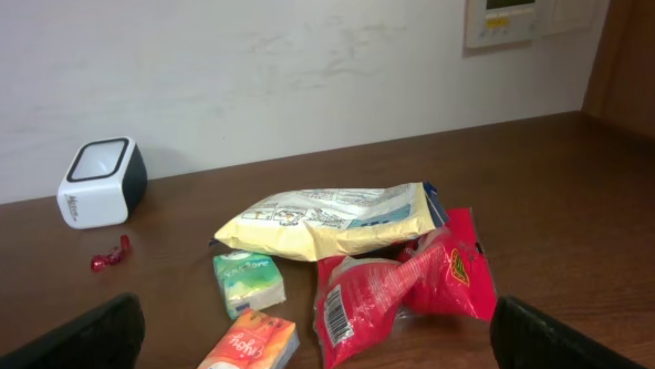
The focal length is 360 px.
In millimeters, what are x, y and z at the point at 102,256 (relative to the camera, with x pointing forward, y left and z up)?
(412, 265, -85)

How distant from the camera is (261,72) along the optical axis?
567 millimetres

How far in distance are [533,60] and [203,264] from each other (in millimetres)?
638

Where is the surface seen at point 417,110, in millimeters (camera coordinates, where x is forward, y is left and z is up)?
(641, -159, 132)

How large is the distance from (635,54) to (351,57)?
46.4cm

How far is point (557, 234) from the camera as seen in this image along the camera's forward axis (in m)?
0.387

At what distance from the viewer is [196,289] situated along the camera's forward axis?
1.198 feet

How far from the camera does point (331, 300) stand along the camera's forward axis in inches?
11.28

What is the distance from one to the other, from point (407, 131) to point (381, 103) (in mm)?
75

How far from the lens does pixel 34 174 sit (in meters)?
0.582

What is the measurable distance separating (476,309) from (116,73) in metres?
0.573

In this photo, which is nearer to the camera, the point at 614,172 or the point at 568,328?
the point at 568,328

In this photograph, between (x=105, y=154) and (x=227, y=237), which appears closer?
(x=227, y=237)

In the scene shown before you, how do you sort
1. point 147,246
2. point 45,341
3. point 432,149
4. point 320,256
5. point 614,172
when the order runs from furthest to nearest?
point 432,149 → point 614,172 → point 147,246 → point 320,256 → point 45,341

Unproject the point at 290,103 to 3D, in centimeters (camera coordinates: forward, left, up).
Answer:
(59.7, 6.2, 13.5)

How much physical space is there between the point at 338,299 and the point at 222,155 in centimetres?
41.2

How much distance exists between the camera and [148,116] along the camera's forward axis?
57.1cm

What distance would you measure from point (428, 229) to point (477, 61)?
1.443ft

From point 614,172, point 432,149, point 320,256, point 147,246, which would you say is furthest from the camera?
point 432,149

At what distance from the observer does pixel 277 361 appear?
0.844ft

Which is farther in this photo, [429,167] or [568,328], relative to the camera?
[429,167]

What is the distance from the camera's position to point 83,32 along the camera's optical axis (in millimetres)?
504

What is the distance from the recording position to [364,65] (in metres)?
0.588
